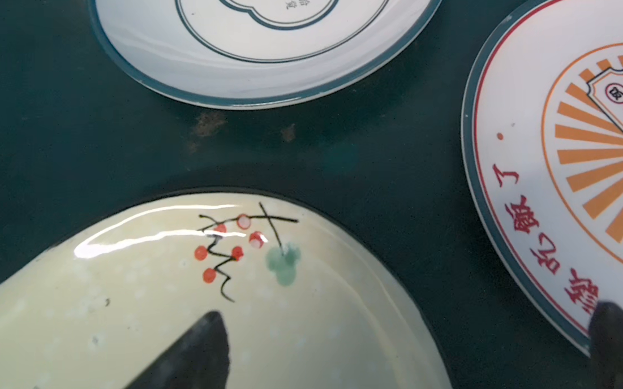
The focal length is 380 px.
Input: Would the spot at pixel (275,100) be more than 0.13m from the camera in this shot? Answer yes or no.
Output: Yes
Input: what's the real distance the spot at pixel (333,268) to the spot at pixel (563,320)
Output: Roughly 0.09m
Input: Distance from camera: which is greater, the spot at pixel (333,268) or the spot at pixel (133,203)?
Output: The spot at pixel (133,203)
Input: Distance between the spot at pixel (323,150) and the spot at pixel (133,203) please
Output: Roughly 0.09m
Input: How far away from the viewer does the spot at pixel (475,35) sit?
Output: Roughly 0.20m
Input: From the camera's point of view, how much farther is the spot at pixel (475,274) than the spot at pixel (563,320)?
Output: Roughly 0.03m
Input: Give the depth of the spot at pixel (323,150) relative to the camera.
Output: Roughly 0.19m
